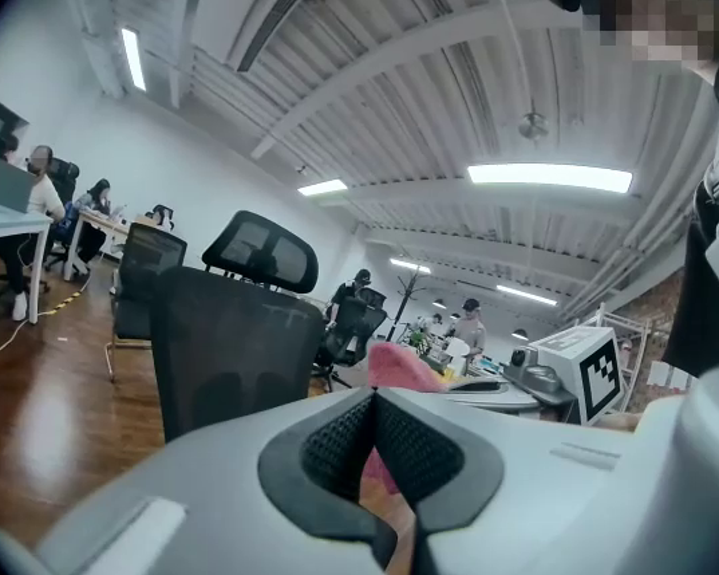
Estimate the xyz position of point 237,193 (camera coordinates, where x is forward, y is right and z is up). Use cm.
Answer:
(317.1, -219.5, 168.7)

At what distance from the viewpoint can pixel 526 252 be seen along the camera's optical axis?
259.7cm

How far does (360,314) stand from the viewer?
2009 millimetres

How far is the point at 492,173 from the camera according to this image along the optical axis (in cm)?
121.4

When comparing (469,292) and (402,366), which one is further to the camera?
(469,292)

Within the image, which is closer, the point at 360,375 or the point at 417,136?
the point at 417,136

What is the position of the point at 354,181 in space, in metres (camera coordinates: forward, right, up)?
(3.315, -0.106, 1.857)

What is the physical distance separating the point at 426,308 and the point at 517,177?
408.7cm

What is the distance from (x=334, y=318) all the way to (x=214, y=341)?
1734 mm

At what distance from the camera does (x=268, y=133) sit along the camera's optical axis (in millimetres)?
2402

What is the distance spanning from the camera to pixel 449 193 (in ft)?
7.271

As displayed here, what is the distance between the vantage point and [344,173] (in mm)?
3176

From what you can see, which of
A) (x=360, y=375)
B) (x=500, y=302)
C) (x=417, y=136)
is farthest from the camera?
(x=500, y=302)

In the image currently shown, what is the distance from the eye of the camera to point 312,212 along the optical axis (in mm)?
4269

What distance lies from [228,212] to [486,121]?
387.4 cm

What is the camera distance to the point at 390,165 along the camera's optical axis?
250.8 cm

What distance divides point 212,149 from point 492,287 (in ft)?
20.145

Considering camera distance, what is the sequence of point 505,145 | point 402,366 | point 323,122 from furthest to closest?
point 323,122 > point 505,145 > point 402,366

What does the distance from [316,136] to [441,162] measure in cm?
172.0

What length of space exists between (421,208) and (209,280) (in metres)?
3.356

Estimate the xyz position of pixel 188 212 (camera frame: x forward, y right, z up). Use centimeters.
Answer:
(267.4, -281.9, 123.9)

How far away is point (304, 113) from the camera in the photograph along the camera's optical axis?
6.055ft

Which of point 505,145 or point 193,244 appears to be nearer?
point 505,145
